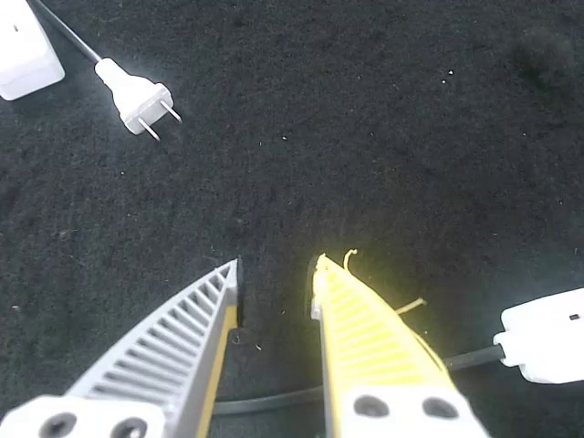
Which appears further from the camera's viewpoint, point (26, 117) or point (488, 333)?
point (26, 117)

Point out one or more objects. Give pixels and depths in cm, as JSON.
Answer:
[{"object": "loose plug", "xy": [138, 96], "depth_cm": 19.1}]

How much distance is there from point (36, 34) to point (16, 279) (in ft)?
0.374

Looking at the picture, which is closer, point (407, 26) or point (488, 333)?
point (488, 333)

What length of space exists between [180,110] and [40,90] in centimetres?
7.1

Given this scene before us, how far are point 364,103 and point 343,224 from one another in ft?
0.218

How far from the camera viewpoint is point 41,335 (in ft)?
0.535

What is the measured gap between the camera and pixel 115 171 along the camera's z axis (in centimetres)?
19.1

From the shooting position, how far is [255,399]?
0.156 meters

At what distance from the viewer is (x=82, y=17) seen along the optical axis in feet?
0.745

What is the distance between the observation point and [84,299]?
169 mm

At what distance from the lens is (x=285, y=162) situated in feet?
0.636

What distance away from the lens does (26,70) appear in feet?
0.627

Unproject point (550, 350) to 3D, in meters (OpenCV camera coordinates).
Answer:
(0.092, 0.047, 0.142)

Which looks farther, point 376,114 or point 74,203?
point 376,114

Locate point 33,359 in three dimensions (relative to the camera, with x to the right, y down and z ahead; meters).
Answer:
(-0.095, 0.056, 0.160)

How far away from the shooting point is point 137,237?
0.179m
